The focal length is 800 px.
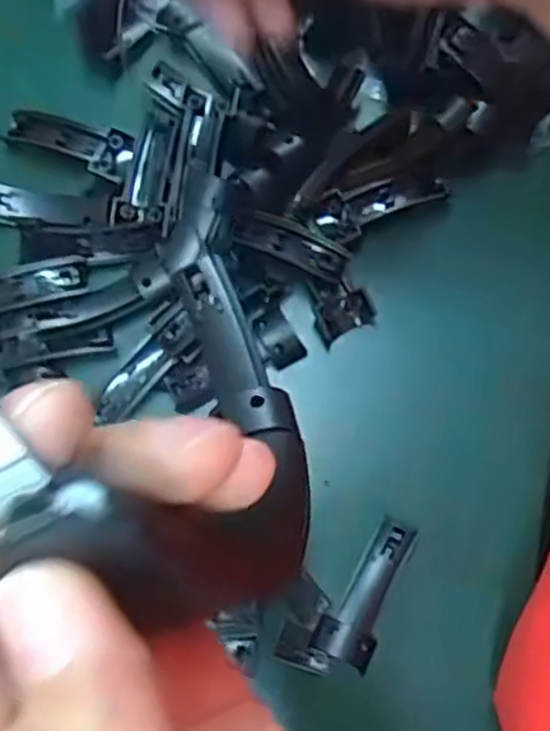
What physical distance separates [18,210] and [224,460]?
0.273 metres

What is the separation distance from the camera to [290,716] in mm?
326

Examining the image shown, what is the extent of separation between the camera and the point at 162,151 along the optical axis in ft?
1.209

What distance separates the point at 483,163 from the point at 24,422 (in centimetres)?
31.0

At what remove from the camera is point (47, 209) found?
365 mm

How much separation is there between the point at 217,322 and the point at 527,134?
0.203 metres

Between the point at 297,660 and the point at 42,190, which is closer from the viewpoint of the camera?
the point at 297,660

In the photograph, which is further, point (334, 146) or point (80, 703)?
point (334, 146)

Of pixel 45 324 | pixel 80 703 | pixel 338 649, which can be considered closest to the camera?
pixel 80 703

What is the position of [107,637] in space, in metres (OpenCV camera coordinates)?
(-0.024, 0.040, 0.114)

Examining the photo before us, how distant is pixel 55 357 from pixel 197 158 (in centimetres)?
11.1

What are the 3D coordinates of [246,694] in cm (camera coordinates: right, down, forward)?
(-0.7, 7.5, 17.8)

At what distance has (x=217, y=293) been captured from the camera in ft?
0.803

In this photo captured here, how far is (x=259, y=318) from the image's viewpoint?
35.4 centimetres

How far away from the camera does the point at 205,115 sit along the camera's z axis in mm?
368

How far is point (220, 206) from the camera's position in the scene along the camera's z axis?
35.3 centimetres

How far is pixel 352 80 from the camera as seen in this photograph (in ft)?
1.233

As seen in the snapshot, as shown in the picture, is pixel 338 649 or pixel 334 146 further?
pixel 334 146

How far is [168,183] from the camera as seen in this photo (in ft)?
1.205

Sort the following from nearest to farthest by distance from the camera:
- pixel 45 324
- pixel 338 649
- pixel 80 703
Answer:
pixel 80 703 → pixel 338 649 → pixel 45 324

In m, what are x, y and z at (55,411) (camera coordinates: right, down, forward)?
(-0.031, 0.007, 0.114)
